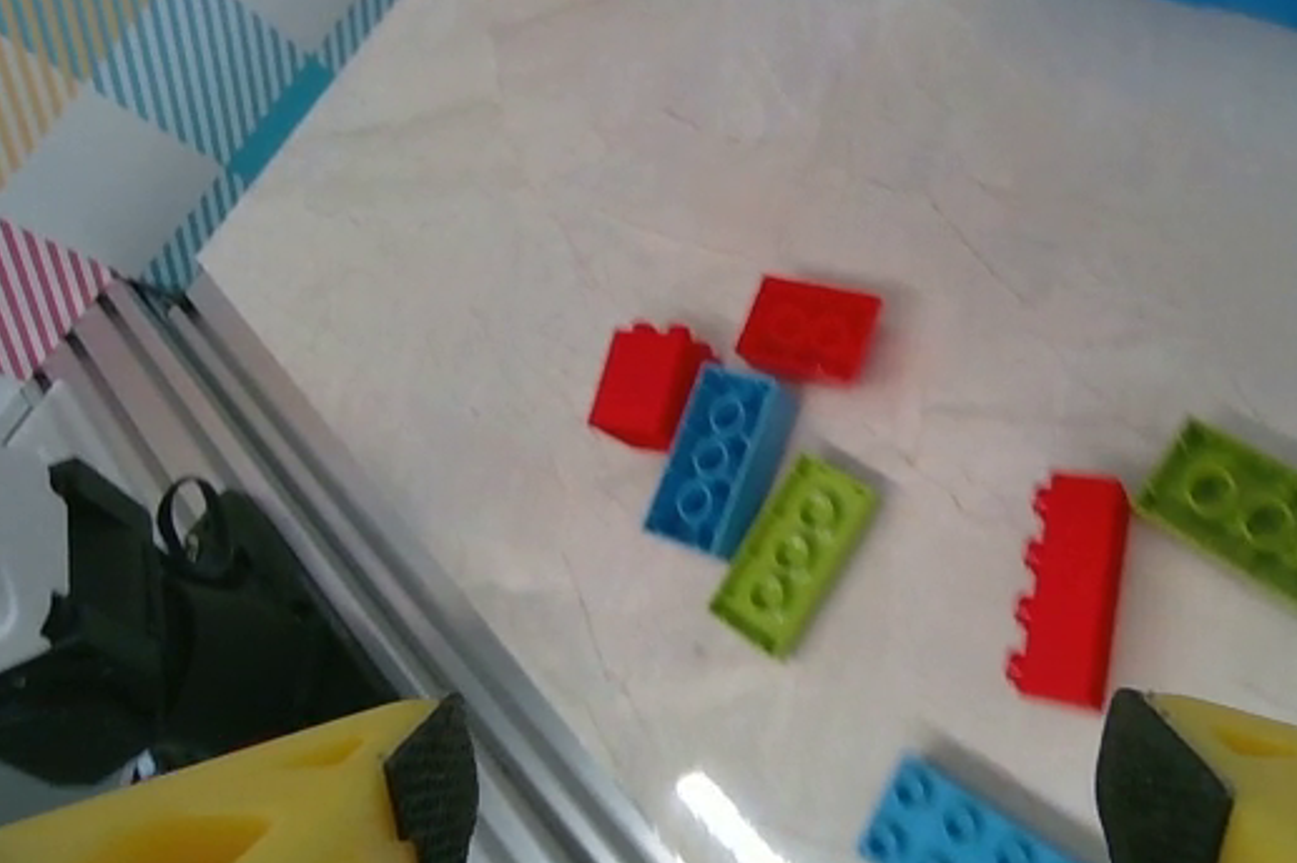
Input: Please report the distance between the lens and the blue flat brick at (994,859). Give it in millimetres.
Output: 260 millimetres
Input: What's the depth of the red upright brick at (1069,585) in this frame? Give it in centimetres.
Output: 26.8 centimetres
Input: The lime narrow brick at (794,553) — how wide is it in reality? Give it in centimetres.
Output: 3.4 centimetres
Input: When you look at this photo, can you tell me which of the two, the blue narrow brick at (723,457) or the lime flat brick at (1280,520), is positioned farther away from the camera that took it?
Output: the blue narrow brick
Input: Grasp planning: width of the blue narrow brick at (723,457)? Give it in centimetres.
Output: 3.7 centimetres
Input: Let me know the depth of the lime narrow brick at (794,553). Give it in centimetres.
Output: 33.1 centimetres
